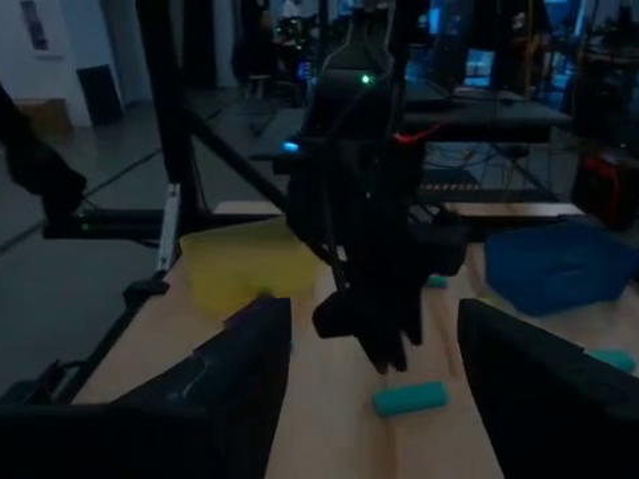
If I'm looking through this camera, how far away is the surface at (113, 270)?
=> ~90.2 in.
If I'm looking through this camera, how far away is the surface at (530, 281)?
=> ~21.5 in.
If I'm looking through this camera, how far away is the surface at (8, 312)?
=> ~78.3 in.
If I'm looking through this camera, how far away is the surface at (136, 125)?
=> ~202.8 in.
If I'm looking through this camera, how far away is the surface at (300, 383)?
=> ~18.7 in.
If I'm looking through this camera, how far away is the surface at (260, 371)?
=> ~3.0 in.
